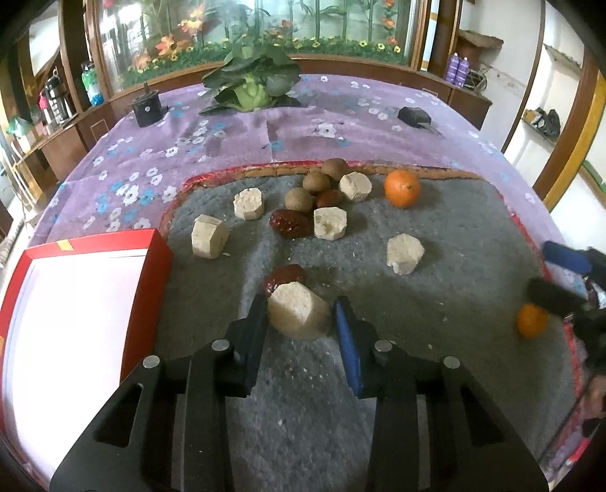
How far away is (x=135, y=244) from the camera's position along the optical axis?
15.5 centimetres

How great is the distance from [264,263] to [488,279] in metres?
0.193

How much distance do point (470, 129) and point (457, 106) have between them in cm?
107.4

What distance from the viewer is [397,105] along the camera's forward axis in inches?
15.64

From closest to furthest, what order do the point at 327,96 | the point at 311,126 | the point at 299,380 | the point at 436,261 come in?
1. the point at 299,380
2. the point at 436,261
3. the point at 311,126
4. the point at 327,96

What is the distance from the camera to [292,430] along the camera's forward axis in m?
0.097

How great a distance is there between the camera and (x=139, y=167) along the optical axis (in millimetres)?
250

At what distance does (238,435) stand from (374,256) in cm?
15.0

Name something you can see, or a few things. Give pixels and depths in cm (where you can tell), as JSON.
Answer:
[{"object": "pale cut chunk", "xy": [298, 316], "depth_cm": 10.7}, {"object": "red box", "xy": [152, 261], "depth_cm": 13.1}, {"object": "red date", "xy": [284, 277]}]

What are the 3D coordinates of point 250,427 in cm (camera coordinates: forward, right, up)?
(9.6, -2.7, -9.7)

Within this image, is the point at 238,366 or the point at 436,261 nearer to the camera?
the point at 238,366

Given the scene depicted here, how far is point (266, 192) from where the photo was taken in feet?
0.663

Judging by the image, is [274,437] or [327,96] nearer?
[274,437]

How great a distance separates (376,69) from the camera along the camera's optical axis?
3.215 ft

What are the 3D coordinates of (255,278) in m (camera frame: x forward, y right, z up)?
(0.153, -0.030, -0.021)

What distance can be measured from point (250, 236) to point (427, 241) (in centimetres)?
14.7

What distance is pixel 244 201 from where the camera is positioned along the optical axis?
7.09 inches

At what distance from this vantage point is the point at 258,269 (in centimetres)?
15.7
